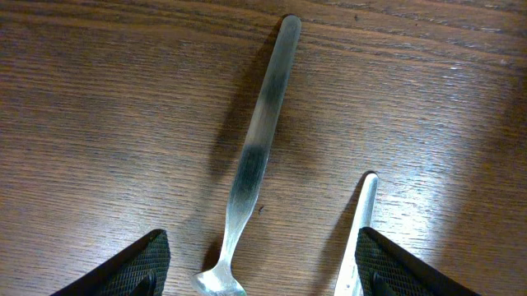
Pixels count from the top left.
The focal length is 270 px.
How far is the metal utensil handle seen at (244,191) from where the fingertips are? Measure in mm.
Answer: 20 mm.
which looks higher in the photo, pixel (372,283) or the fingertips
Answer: The fingertips.
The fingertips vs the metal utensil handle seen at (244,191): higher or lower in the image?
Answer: Lower.
